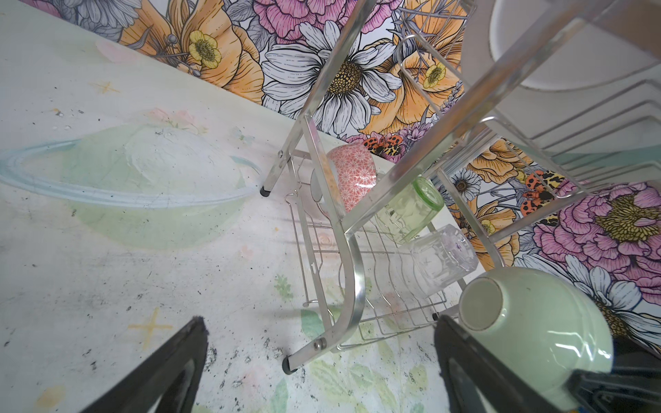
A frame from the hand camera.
Prompt: Could you check if the point at 447,376 is closer to the camera than 4 cm?
Response: nope

Prompt: Could you check if the point at 398,79 is closer to the camera than 40 cm?
Response: nope

Prompt: Could you check if the point at 151,197 is closer to the camera than 40 cm?
Response: yep

Prompt: Could you check if the point at 106,309 is closer to the camera than 10 cm?
Response: nope

Prompt: Could you check if the point at 180,322 is closer to the camera than 10 cm?
Response: nope

Prompt: Could you check if the point at 168,294 is closer to the camera than 60 cm?
Response: yep

